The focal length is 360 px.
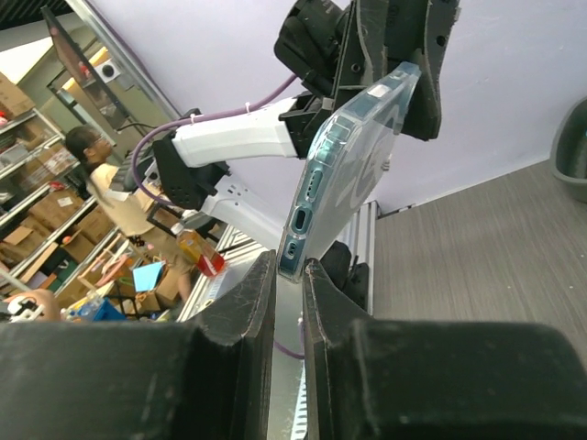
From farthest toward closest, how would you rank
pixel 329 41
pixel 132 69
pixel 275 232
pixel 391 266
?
pixel 132 69 > pixel 391 266 > pixel 275 232 > pixel 329 41

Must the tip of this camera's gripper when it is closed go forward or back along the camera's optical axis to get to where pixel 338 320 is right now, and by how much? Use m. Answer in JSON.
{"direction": "back", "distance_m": 0.070}

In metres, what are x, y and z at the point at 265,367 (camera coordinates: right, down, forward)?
(-0.007, 0.037, 0.090)

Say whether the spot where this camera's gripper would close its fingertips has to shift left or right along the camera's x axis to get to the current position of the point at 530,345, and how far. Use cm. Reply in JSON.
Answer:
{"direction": "right", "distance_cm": 2.4}

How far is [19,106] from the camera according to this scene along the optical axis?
3.399 metres

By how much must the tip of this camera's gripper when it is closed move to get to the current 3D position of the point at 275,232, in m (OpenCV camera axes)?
(-0.027, 0.002, 0.409)

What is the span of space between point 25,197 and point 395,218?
12.449ft

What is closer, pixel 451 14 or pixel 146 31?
pixel 451 14

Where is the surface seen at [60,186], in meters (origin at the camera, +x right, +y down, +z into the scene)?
(-2.354, -0.334, 3.582)

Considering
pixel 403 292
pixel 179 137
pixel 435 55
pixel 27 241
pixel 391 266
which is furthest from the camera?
pixel 27 241

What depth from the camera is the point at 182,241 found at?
1003mm

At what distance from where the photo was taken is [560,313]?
45.3cm

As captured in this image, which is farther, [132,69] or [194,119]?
[132,69]

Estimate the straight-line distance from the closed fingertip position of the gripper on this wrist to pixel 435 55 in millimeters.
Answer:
178

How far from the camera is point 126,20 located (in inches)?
28.35

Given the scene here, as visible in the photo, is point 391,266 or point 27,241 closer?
point 391,266

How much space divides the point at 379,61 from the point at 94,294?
287.6cm

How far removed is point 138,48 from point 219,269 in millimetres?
602

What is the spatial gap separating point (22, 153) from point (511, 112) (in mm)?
4068

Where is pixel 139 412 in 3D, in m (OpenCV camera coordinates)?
(-0.013, 0.016, 0.029)

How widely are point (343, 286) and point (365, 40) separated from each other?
17.30 inches

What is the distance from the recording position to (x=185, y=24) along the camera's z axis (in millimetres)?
703

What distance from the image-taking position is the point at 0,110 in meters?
3.259

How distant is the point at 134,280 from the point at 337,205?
122.47 inches

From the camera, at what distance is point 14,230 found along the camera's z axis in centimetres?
317.2

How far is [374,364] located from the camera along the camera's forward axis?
0.033 metres

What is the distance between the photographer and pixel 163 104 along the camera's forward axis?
80.2 cm
